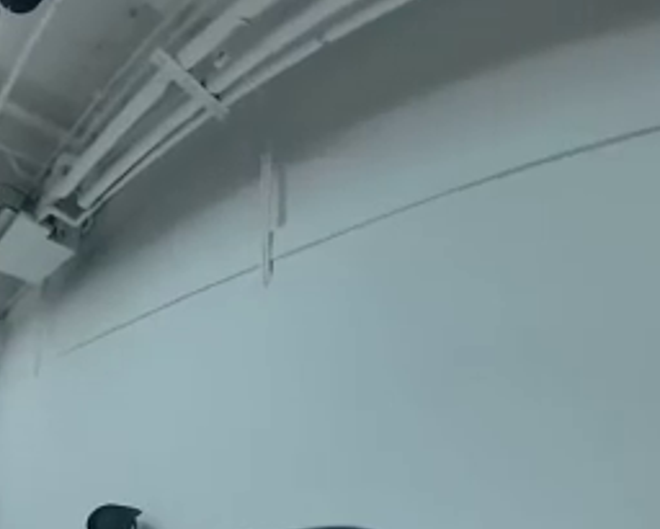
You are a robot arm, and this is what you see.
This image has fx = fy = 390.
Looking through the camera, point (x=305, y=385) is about 3.9 feet away.
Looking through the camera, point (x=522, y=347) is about 3.0 feet away.
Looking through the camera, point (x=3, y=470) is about 7.8 feet away.
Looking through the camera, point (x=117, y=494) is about 4.7 feet away.
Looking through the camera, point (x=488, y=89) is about 4.3 feet away.
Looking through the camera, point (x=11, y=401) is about 9.1 feet away.
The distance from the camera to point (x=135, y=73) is 6.0 feet.
